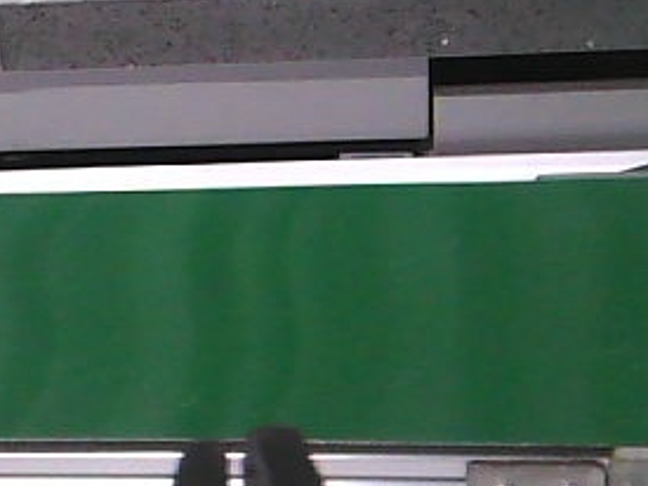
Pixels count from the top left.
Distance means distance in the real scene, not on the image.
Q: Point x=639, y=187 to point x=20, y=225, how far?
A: about 21.9 centimeters
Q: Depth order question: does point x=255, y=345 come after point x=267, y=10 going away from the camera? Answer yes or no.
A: no
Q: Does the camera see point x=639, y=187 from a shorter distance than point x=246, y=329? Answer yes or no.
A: no
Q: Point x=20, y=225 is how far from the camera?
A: about 41.2 centimeters
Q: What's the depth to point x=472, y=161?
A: about 61.1 centimeters
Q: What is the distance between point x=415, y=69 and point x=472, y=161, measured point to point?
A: about 5.8 centimeters
